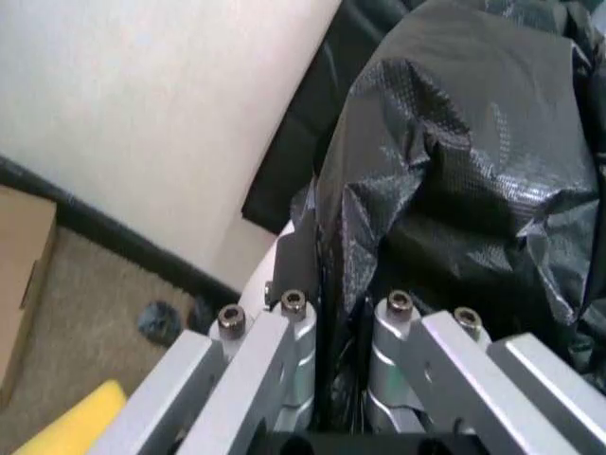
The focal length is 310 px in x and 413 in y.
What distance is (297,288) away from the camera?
9.6 centimetres

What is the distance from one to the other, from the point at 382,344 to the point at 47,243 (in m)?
0.47

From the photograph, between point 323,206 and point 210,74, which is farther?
point 210,74

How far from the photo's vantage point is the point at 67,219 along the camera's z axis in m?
0.44

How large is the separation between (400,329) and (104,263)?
0.50m

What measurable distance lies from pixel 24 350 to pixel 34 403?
4.9 cm

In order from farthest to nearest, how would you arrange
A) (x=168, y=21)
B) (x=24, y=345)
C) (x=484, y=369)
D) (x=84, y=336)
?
1. (x=84, y=336)
2. (x=24, y=345)
3. (x=168, y=21)
4. (x=484, y=369)

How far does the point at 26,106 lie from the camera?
0.36 meters

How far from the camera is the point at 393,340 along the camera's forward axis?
0.278ft

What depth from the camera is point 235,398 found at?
62 millimetres

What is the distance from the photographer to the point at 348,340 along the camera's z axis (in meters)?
0.10

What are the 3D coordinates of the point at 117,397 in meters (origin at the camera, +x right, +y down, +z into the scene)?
(-0.225, 0.155, 0.373)

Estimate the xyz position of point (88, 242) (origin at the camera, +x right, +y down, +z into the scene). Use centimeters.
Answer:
(-32.5, 1.5, 46.4)

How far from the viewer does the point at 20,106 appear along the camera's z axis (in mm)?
356

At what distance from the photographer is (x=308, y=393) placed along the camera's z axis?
0.309ft

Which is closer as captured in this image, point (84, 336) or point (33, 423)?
point (33, 423)

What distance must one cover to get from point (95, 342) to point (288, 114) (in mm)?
346
